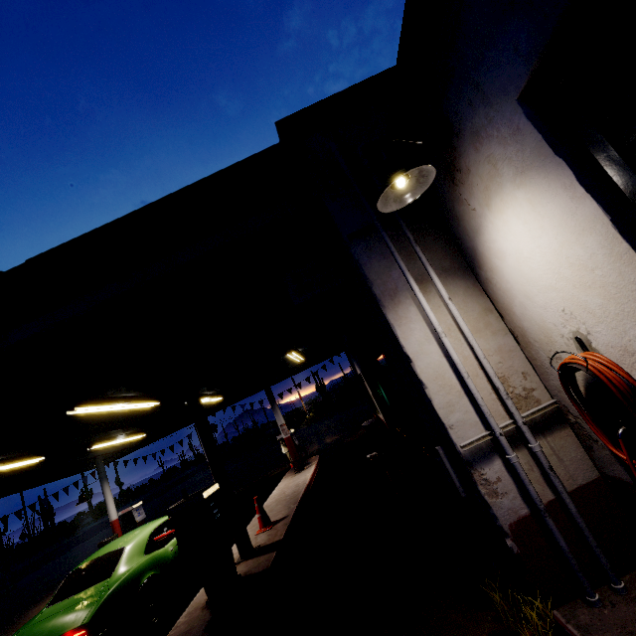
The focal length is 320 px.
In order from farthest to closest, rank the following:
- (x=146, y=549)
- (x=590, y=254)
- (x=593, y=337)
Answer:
(x=146, y=549)
(x=593, y=337)
(x=590, y=254)

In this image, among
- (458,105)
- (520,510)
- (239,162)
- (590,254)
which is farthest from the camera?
(239,162)

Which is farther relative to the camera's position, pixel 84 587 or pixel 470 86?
pixel 84 587

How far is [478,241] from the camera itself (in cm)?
264

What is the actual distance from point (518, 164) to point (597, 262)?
0.72 metres

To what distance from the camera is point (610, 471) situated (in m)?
2.37

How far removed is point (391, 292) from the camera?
117 inches

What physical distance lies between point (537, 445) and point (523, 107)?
2324mm

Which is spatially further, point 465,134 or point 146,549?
point 146,549

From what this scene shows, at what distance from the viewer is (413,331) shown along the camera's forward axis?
9.44 ft

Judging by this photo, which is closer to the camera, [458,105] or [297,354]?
[458,105]

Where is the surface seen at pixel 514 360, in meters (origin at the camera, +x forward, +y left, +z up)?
(2.74, -1.69, -0.36)

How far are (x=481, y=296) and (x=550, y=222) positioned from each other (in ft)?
3.57

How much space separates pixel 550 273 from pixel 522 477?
1.56m

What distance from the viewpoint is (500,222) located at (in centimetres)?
228

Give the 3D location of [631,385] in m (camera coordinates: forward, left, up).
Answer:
(1.85, -1.82, -0.39)

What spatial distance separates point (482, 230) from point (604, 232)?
970 mm

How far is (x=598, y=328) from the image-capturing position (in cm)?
189

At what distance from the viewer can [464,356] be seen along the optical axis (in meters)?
2.79

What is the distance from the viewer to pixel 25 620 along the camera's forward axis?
10.2 metres

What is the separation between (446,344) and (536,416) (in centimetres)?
90

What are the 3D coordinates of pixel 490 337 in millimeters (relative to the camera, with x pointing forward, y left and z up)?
(2803, -1520, -171)

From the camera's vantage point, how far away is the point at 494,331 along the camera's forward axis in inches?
111
